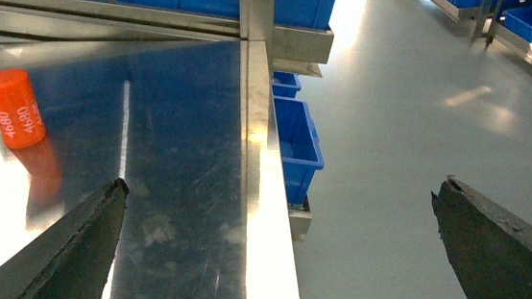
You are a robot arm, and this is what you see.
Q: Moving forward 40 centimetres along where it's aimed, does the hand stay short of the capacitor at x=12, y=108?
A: no
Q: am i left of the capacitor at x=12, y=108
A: no
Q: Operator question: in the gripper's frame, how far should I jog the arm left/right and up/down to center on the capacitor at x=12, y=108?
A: 26.9 centimetres to the left, 14.8 centimetres down
